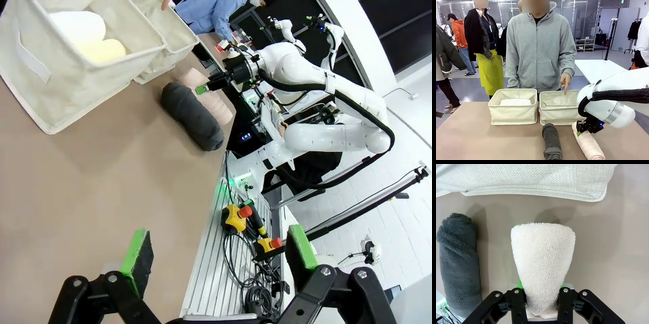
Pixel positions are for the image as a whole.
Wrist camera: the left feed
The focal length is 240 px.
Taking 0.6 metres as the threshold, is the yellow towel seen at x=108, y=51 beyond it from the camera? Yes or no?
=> No
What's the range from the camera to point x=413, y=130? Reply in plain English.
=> Estimated at 2.397 metres.
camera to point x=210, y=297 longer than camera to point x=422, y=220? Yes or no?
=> No
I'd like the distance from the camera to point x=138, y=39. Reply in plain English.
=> Somewhere near 0.469 metres.
